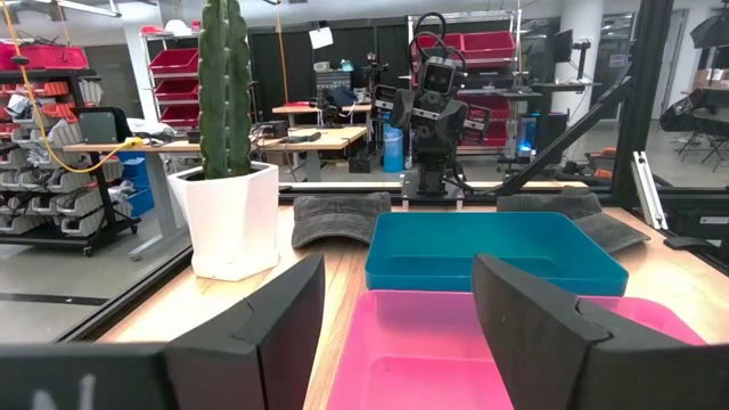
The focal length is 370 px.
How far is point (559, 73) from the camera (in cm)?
352.0
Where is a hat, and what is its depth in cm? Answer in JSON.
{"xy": [575, 203], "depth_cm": 63.6}
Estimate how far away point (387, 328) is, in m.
0.350
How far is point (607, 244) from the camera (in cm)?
54.0
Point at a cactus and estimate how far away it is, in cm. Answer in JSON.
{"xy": [223, 46], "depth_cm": 45.2}
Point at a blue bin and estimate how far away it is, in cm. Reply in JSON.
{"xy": [426, 243], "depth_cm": 54.0}
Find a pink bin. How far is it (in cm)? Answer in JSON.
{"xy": [416, 363], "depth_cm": 34.8}
